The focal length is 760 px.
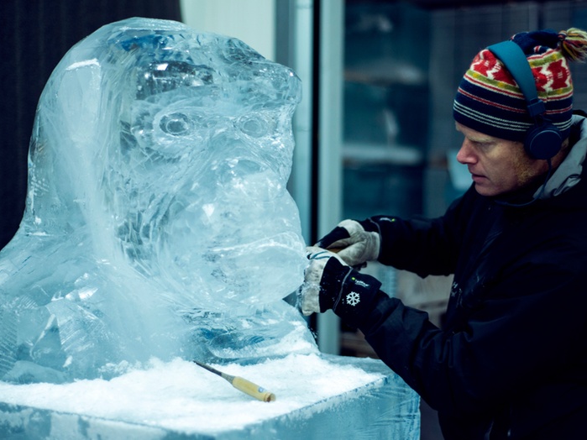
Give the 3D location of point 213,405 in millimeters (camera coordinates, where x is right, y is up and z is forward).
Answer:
(-132, -309, 1270)

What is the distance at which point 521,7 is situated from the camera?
529 cm

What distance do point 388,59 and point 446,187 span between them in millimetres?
1065

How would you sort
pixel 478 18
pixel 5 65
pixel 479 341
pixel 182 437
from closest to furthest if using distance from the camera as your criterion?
1. pixel 182 437
2. pixel 479 341
3. pixel 5 65
4. pixel 478 18

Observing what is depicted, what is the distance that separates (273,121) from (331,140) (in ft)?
6.25

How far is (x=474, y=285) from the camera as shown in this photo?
1550 mm

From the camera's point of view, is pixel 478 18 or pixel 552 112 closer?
pixel 552 112

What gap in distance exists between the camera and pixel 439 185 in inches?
216

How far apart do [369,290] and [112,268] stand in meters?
0.50

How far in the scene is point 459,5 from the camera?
5507 mm

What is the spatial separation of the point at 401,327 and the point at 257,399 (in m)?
0.34

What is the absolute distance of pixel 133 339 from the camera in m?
1.49

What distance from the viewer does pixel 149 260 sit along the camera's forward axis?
4.78 ft

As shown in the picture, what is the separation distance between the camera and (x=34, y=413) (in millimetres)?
1280

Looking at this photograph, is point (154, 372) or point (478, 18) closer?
point (154, 372)

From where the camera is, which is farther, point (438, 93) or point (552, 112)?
point (438, 93)

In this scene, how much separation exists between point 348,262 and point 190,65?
0.63m

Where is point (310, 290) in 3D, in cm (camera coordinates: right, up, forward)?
(3, -14, 153)

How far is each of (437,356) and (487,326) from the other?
11 cm

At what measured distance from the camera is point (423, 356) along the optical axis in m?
1.45

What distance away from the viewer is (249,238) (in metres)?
1.41

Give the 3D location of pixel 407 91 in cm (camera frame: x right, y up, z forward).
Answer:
(78, 87, 517)

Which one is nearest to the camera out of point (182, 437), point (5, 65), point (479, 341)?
point (182, 437)
